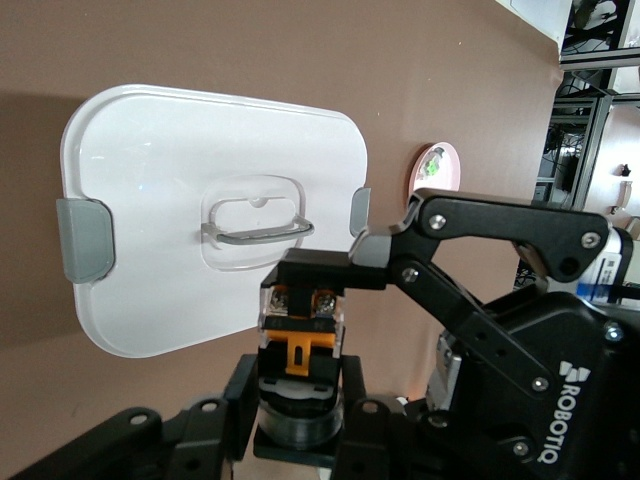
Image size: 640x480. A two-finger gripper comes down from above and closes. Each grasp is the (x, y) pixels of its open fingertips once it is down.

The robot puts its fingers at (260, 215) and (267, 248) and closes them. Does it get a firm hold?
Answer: Yes

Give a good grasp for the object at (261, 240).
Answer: [[259, 246], [263, 218]]

